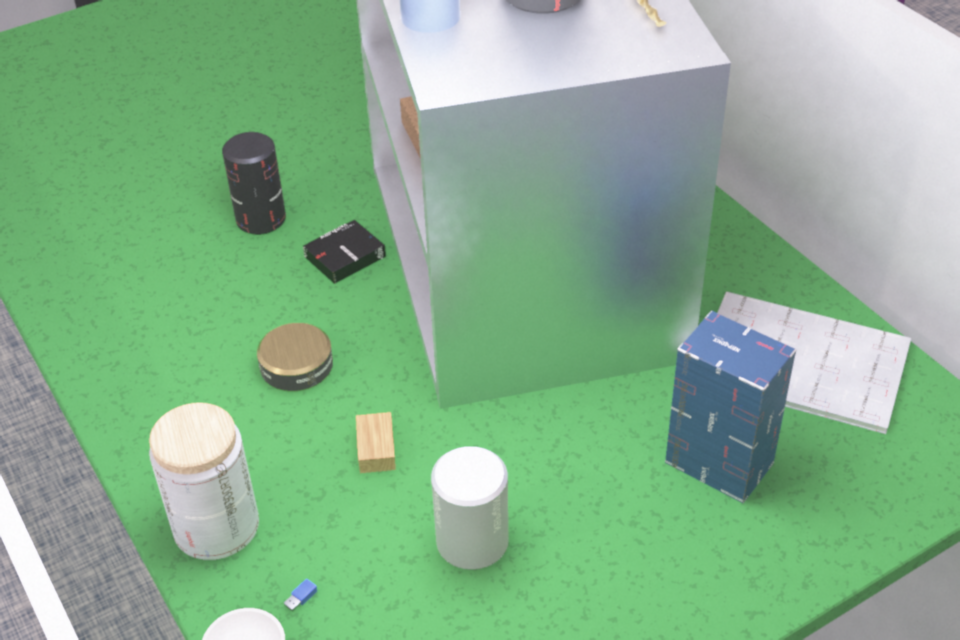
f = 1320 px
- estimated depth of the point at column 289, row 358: 1.5m
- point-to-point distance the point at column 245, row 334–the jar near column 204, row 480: 0.4m
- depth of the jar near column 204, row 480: 1.3m
